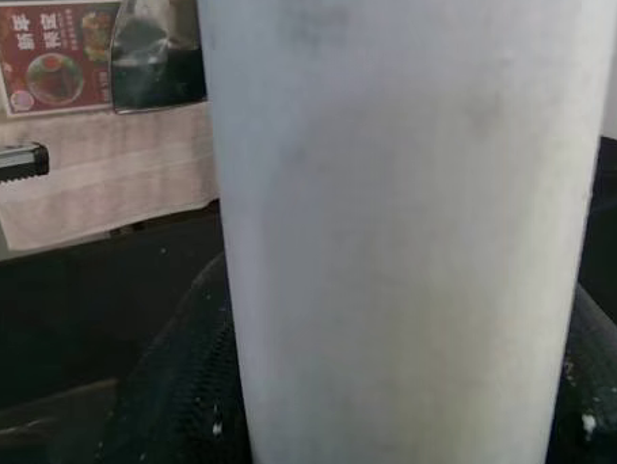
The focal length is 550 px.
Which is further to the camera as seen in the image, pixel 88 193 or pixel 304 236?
pixel 88 193

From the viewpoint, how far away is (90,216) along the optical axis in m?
0.728

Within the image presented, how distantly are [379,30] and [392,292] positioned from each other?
2.4 centimetres

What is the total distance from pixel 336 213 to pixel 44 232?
73.9cm

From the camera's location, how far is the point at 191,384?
63mm

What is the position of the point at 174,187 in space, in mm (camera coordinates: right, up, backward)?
(-190, 63, -778)

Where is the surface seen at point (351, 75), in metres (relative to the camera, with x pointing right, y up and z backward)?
(0.004, 0.014, -0.048)

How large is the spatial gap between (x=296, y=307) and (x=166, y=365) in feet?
0.069

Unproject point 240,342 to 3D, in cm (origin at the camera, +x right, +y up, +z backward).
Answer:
(-0.7, -1.2, -6.2)

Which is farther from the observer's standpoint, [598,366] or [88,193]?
[88,193]

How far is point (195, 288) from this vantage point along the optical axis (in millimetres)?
77

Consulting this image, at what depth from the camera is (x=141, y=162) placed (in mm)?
740

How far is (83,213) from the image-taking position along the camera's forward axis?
28.44 inches

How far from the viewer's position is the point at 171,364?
6.6cm

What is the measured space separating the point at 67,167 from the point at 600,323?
0.719m

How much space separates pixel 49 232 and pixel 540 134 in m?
0.747

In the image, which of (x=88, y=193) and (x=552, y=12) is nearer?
(x=552, y=12)

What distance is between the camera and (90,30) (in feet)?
2.139

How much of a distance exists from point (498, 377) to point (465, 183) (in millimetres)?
20

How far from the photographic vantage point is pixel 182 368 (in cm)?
6.5

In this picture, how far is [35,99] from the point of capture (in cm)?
65.0
